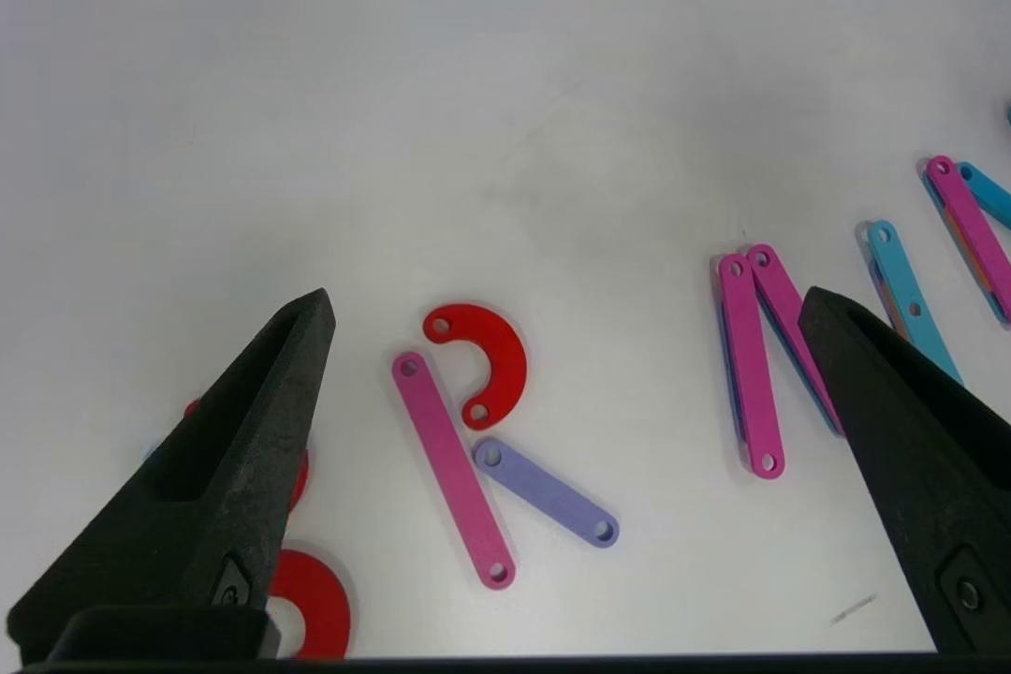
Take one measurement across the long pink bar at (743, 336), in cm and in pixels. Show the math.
Physical size ≈ 13.0 cm
Opposite edges: (730, 254), (768, 478)
Size in pixels = √((768 - 730)² + (478 - 254)²) = 227 px
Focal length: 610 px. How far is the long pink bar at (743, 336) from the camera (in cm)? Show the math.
Depth = focal length · physical size / size in pixels = 610 · 13.0 / 227 = 34.9 cm
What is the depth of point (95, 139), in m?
0.313
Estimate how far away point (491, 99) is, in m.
0.359
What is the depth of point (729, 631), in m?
0.325
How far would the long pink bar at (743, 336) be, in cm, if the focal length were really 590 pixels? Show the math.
Depth = focal length · physical size / size in pixels = 590 · 13.0 / 227 = 33.8 cm
